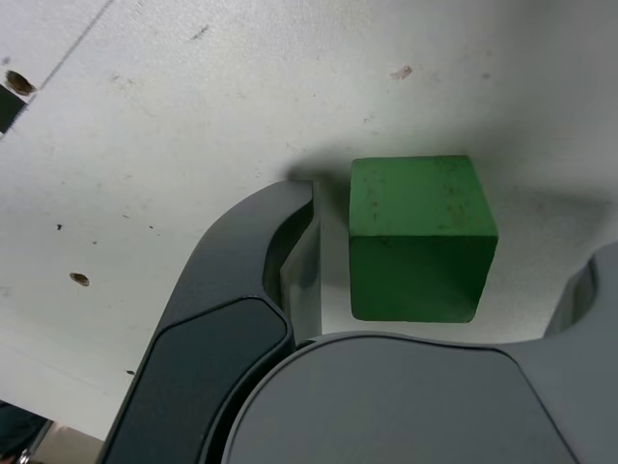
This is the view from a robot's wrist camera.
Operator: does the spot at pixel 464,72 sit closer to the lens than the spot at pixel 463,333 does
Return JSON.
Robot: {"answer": true}
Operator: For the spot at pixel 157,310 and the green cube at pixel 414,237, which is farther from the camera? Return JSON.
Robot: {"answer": "spot at pixel 157,310"}
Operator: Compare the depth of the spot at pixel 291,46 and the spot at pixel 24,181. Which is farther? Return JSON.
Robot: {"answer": "spot at pixel 24,181"}
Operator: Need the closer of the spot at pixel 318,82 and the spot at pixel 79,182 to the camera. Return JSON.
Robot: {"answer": "spot at pixel 318,82"}
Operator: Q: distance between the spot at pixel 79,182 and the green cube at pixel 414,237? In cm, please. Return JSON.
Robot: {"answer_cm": 13.1}
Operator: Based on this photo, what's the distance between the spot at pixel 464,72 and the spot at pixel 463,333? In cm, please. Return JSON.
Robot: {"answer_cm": 13.0}
